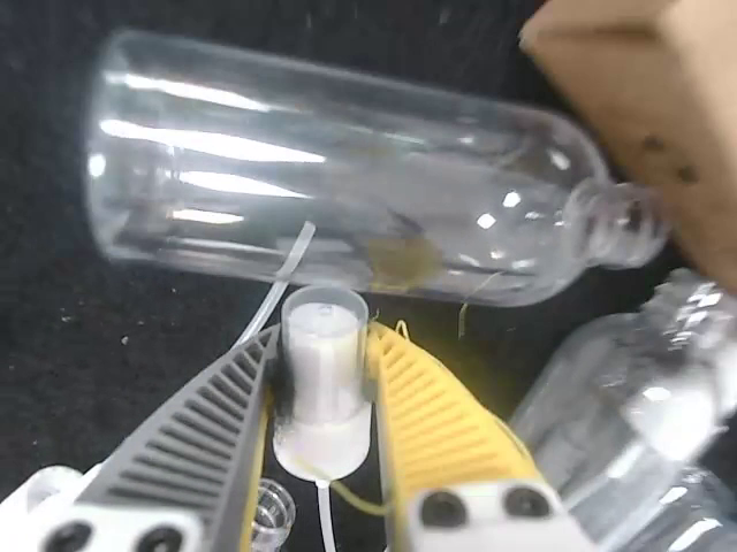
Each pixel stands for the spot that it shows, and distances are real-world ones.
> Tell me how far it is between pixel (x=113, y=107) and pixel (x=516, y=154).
7.4 cm
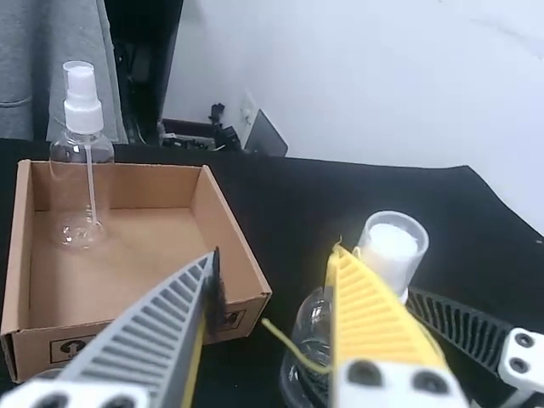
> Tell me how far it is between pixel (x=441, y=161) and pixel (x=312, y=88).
46.4 cm
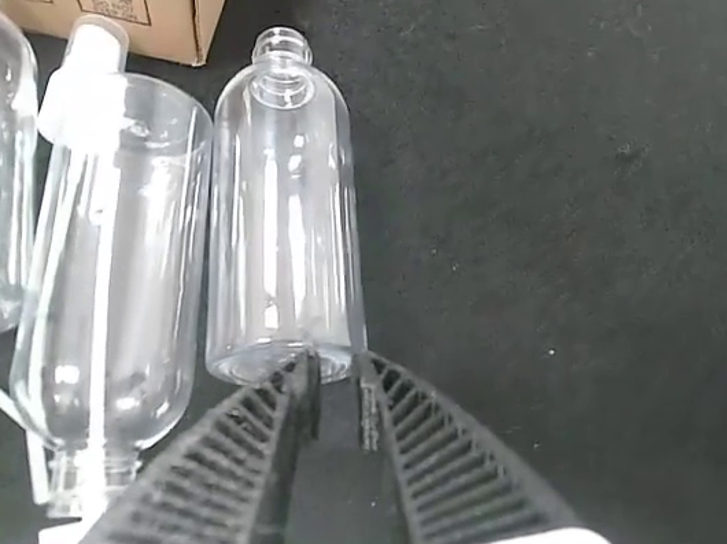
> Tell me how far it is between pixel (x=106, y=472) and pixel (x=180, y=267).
5.4 cm
